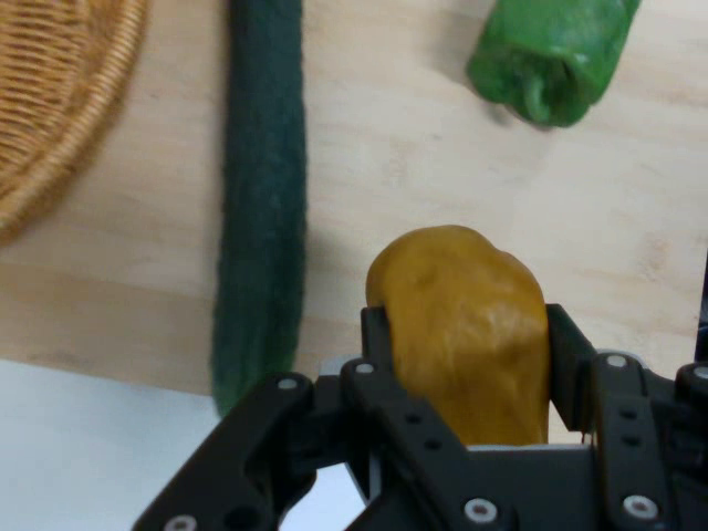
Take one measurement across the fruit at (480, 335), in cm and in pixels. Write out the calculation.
Physical size ≈ 4.0 cm
Opposite edges: (391, 335), (548, 335)
Size in the image = 548 - 391 = 157 px
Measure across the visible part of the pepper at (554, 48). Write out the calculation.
Physical size ≈ 5.9 cm
Opposite edges: (487, 20), (613, 74)
Size in the image = sqrt((613 - 487)^2 + (74 - 20)^2) = 137 px
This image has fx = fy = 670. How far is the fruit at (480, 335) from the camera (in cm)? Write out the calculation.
Depth = focal length * physical size / size in the image = 670 * 4.0 / 157 = 17.1 cm
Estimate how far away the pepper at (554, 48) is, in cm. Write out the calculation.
Depth = focal length * physical size / size in the image = 670 * 5.9 / 137 = 28.9 cm
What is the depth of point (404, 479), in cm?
10.8
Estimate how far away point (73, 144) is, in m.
0.308
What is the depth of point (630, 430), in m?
0.113
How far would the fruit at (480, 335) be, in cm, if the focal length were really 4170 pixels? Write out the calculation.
Depth = focal length * physical size / size in the image = 4170 * 4.0 / 157 = 106.2 cm
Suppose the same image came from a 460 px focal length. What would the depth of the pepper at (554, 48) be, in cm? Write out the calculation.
Depth = focal length * physical size / size in the image = 460 * 5.9 / 137 = 19.8 cm
